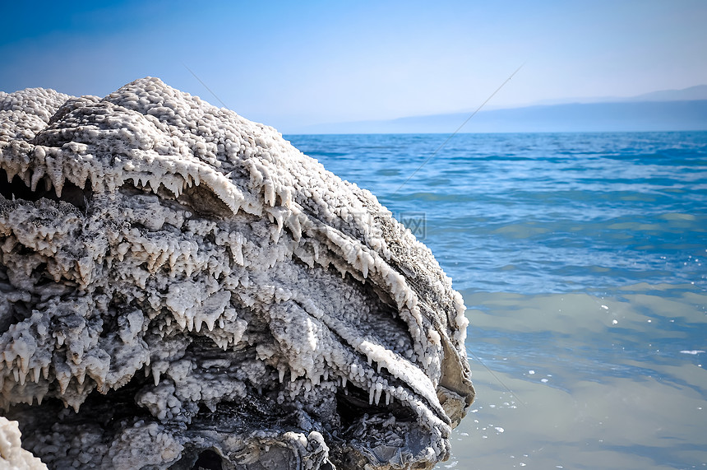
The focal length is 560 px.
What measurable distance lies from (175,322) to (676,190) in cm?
1410

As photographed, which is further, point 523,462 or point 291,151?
point 523,462

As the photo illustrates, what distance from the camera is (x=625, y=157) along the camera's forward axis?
22750 millimetres

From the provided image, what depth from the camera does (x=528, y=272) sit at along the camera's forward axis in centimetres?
659

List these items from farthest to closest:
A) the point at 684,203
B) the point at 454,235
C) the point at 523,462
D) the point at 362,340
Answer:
the point at 684,203 > the point at 454,235 > the point at 523,462 > the point at 362,340

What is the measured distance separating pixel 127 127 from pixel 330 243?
78 cm

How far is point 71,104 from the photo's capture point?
1.97m

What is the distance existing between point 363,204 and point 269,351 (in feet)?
2.34

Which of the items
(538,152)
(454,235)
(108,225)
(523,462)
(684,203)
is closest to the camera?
(108,225)

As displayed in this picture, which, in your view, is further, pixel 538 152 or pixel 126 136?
pixel 538 152

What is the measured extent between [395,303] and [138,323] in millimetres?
933

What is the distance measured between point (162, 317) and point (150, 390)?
9.2 inches

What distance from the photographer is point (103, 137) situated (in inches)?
68.8

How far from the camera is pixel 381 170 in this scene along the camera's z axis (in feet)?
56.9

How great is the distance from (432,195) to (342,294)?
10.4m

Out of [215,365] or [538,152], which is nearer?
[215,365]

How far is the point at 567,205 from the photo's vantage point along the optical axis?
11.8 meters

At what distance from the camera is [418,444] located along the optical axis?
1.92 meters

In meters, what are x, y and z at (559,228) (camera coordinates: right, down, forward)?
(3.50, -0.11, 9.49)

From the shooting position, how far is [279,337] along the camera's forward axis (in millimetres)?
1874

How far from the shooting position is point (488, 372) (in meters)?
3.92

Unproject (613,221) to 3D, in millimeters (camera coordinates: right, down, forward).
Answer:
(4659, -236, 10000)

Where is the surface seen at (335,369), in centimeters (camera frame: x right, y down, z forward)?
(-6, 48, 197)
